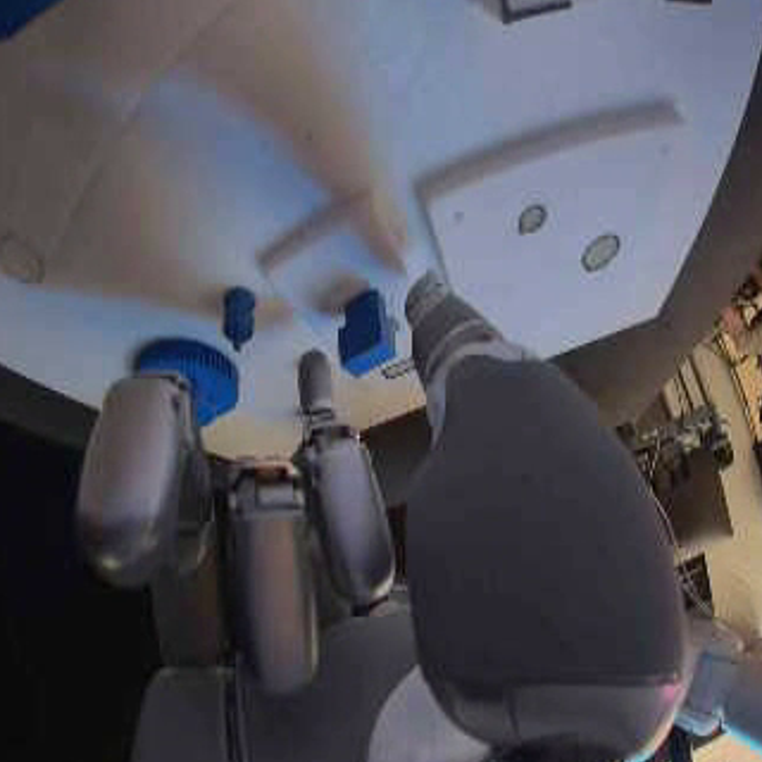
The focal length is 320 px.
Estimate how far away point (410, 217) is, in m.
0.118
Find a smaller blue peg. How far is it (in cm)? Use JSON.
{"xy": [236, 315], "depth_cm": 12.4}
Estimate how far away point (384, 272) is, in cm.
13.2
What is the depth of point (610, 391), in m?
0.345
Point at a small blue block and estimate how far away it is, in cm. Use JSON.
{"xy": [367, 332], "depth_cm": 13.0}
